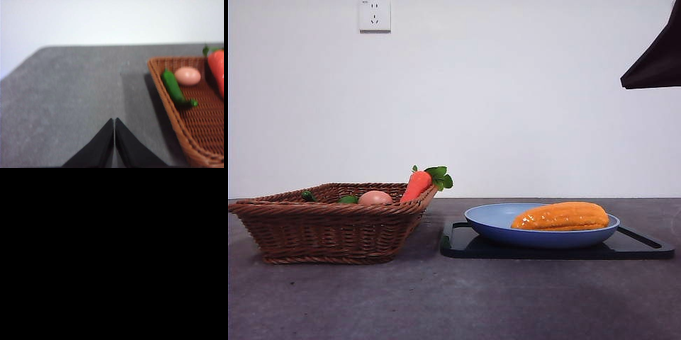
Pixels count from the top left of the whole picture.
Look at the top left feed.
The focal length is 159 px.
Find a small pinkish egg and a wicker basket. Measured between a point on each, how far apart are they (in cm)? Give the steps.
Small pinkish egg: pixel (188, 75), depth ≈ 36.5 cm
Wicker basket: pixel (164, 94), depth ≈ 26.9 cm
Gap across the image ≈ 9.1 cm
Depth gap = 36.5 − 26.9 = 9.6 cm
Straight-line distance = √(gap across the image² + depth gap²) = √(9.1² + 9.6²) = 13.2 cm
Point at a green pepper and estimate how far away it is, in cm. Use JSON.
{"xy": [174, 88], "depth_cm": 33.2}
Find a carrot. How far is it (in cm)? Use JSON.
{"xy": [217, 68], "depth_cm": 35.3}
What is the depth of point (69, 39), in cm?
69.3
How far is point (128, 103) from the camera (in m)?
0.35
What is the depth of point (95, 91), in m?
0.40
